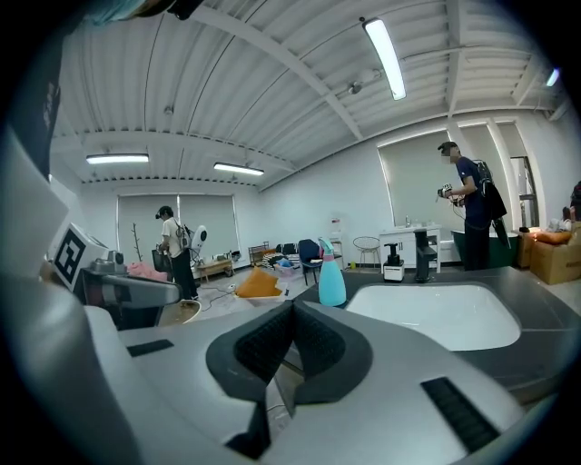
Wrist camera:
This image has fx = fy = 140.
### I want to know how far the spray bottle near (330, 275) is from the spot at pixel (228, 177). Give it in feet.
14.7

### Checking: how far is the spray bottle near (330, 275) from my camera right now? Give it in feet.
1.3

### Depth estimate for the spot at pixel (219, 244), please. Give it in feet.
13.3

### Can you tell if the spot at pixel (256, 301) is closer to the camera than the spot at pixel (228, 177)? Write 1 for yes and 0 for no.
1

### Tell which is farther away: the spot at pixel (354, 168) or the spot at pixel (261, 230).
spot at pixel (261, 230)

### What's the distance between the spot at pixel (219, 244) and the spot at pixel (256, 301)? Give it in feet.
10.4

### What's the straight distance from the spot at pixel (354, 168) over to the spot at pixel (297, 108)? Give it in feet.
5.8

